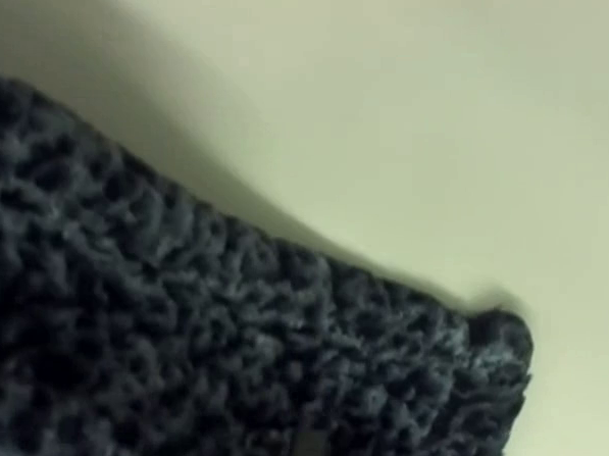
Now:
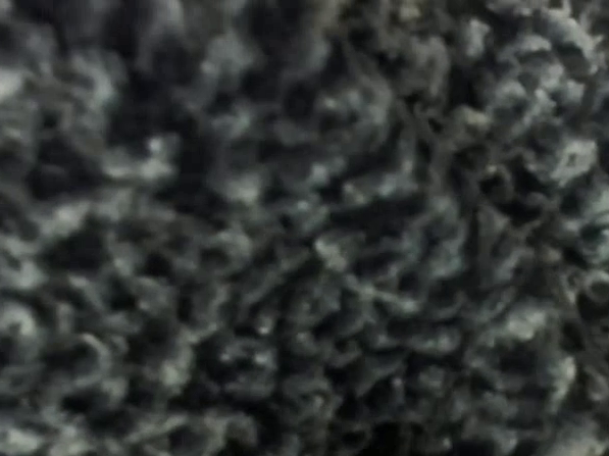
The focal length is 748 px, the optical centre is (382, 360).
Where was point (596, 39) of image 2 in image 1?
[362, 336]
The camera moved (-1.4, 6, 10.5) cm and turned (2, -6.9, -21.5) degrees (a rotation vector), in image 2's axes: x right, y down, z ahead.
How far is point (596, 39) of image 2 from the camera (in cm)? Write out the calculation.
In image 1: (362, 336)
Lens distortion: small
Corrected for the turn = (362, 336) rotated by (-2, 6.9, 21.5) degrees = (456, 373)
Parallax in y = 373 - 39 = 334 px
Pixels from centre = 373 - 360 = 13 px
Depth = (focal length × move down - pixels from centre × move ahead) / parallax = (748 × 6 - 13 × 10.5) / 334 = (4488 - 136.5) / 334 = 4351.5 / 334 = 13.0 cm
